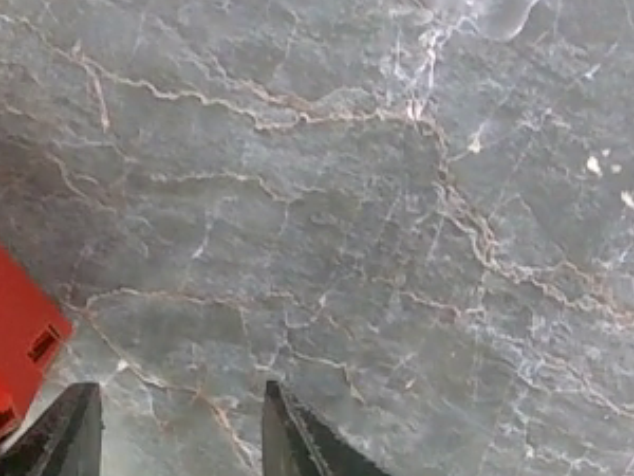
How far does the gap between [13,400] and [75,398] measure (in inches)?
1.54

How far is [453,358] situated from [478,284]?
16 mm

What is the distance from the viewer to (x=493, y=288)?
0.179 metres

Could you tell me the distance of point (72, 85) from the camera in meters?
0.160

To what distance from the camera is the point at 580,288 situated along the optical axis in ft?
0.598

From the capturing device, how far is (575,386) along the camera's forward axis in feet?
0.605

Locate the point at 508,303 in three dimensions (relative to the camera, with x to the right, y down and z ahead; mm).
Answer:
(39, 14, 180)

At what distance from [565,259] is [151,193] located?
8.7cm

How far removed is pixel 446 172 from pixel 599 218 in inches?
1.33

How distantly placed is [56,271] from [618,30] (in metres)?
0.123

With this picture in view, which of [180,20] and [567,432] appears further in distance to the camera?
[567,432]

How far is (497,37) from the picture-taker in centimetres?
17.4

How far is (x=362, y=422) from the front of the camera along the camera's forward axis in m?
0.177

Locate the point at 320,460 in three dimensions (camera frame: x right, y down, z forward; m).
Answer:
(0.000, 0.029, 0.106)

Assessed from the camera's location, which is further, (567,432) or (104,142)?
(567,432)

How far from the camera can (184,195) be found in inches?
6.53

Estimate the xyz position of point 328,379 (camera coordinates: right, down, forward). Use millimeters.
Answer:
(2, 30, 175)

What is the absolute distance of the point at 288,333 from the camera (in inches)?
6.78

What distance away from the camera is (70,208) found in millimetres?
162

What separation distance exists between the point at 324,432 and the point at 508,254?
0.249 ft

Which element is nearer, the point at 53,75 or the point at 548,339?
the point at 53,75
